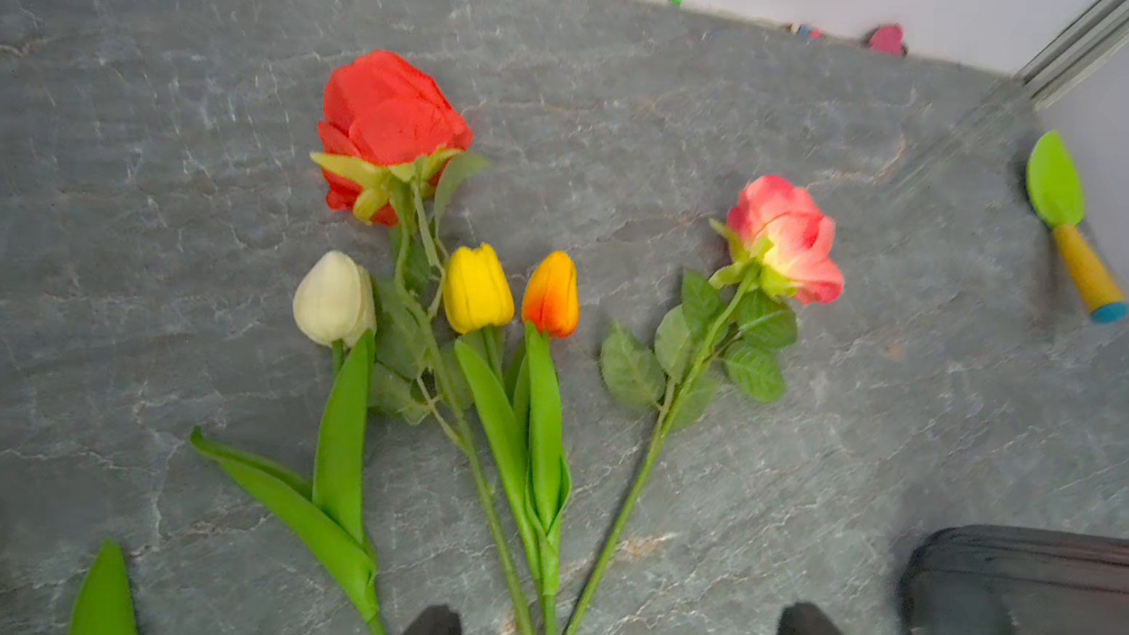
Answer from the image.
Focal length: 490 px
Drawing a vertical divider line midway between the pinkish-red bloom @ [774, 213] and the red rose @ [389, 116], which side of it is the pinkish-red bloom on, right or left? right
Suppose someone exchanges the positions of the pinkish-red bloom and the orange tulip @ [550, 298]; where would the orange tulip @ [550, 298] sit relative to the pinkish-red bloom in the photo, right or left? right
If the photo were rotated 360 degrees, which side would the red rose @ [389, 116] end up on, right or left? left
